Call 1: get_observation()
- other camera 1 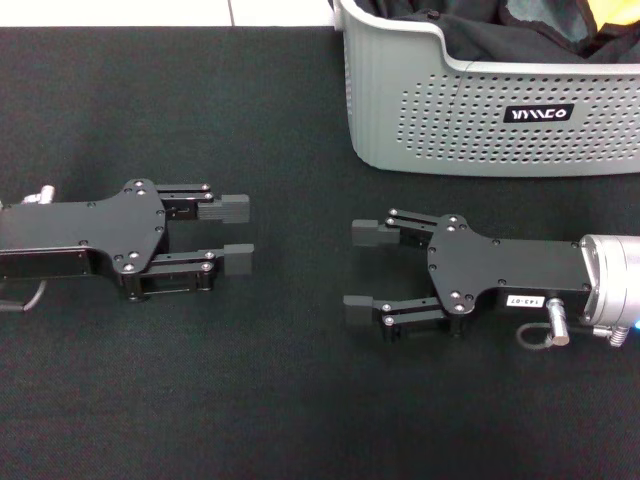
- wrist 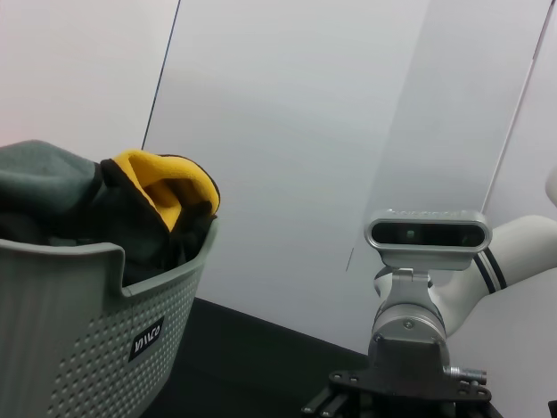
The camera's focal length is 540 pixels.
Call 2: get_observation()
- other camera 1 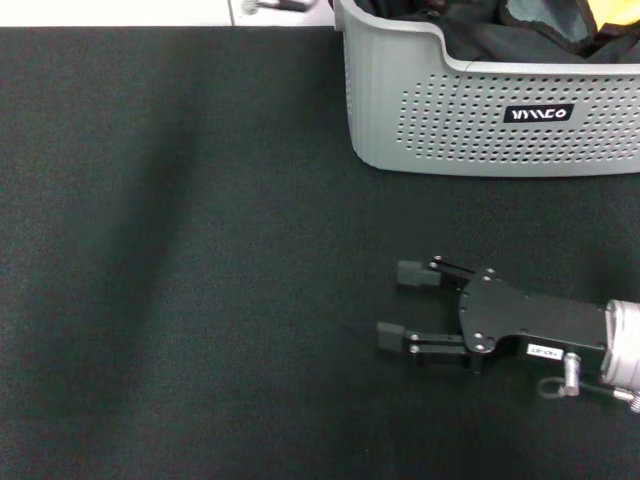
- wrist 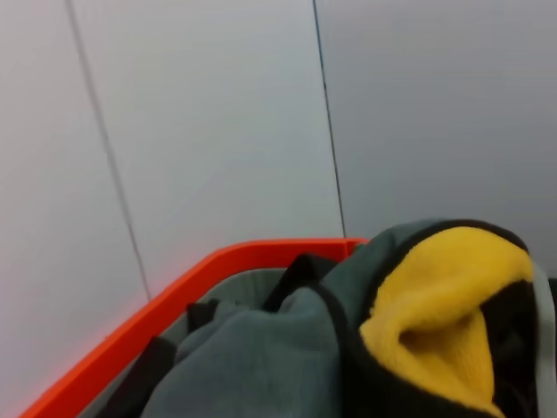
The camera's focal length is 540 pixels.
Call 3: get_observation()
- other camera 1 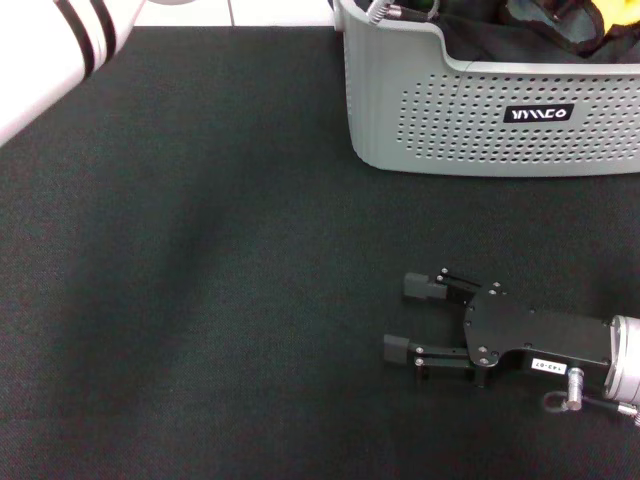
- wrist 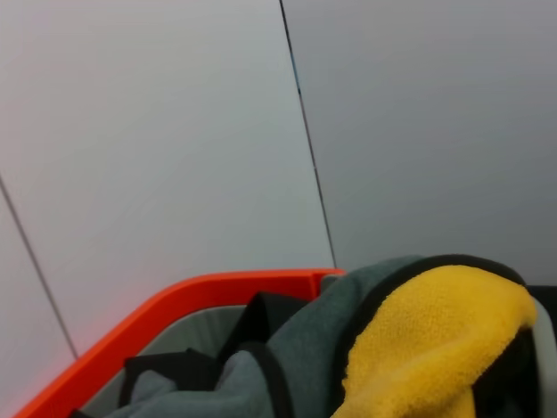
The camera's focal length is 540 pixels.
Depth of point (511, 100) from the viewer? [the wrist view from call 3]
488 millimeters
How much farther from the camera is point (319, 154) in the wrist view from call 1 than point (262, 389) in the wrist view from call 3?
604 millimeters
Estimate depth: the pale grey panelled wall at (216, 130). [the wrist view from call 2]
458 millimeters
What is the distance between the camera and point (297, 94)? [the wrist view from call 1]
829 millimeters
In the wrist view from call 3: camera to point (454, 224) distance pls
553 millimeters
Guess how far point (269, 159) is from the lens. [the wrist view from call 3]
508 millimeters
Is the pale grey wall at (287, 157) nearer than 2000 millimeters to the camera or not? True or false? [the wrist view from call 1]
true
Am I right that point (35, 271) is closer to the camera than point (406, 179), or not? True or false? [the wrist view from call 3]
true
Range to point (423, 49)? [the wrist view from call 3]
489 millimeters
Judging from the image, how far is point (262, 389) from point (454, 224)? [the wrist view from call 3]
375 millimeters
